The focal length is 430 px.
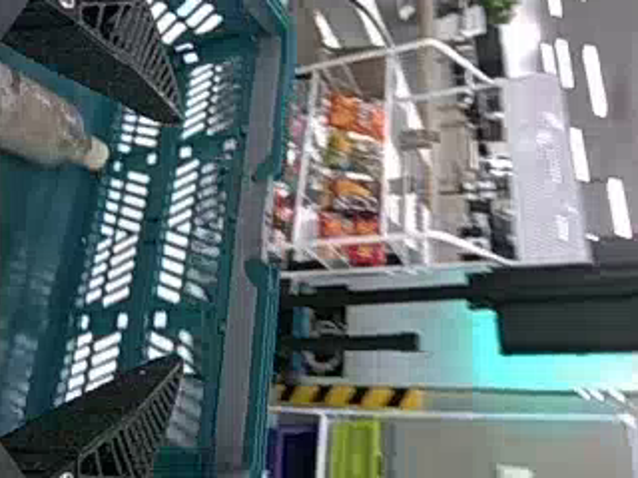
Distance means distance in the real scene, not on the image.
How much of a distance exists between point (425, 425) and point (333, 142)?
51.16 inches

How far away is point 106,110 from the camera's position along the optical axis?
20.77 inches

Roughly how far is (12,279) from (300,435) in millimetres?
1529

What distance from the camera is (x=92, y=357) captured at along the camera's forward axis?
1.408ft

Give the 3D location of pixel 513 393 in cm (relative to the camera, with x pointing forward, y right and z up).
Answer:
(179.5, 84.0, -66.9)

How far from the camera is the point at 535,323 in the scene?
1199mm

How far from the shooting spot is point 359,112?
162.0cm

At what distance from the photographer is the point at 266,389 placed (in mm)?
351

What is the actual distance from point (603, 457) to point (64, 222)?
1.94 m

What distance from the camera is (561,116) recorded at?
1.32 metres

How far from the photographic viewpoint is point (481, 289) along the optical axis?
1.21 m

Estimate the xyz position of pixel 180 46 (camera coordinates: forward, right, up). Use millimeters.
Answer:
(492, -152, 213)

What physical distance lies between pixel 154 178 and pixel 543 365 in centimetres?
188.1

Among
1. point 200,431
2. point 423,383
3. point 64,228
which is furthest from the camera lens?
point 423,383

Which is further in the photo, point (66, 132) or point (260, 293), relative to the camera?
point (66, 132)

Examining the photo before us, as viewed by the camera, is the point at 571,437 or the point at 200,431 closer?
the point at 200,431

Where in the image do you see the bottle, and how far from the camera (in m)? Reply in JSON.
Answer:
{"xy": [42, 118], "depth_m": 0.402}

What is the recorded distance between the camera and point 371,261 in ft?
4.74
